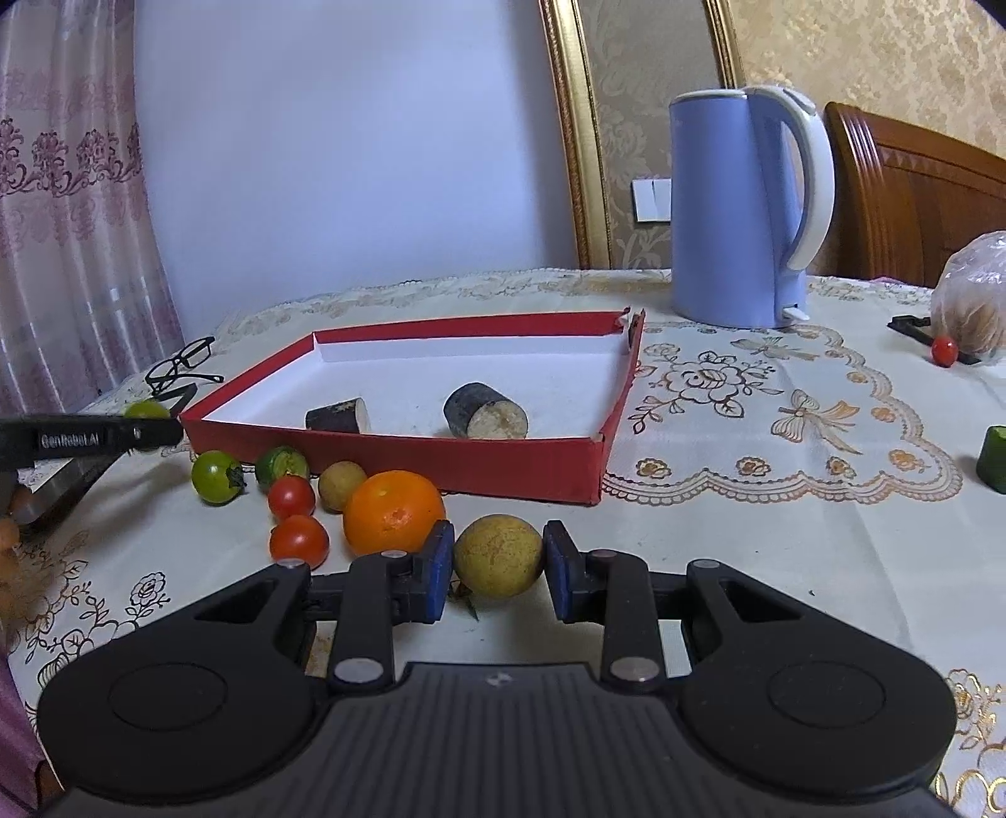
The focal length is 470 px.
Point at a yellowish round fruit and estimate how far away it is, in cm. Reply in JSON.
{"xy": [497, 554], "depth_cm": 12.2}
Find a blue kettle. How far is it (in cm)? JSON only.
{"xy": [735, 208], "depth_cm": 35.0}
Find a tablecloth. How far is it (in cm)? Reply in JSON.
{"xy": [722, 503], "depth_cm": 19.3}
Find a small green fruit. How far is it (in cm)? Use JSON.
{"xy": [281, 464], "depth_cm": 24.0}
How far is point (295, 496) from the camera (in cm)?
22.0
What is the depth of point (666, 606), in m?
0.087
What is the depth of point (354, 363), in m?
0.436
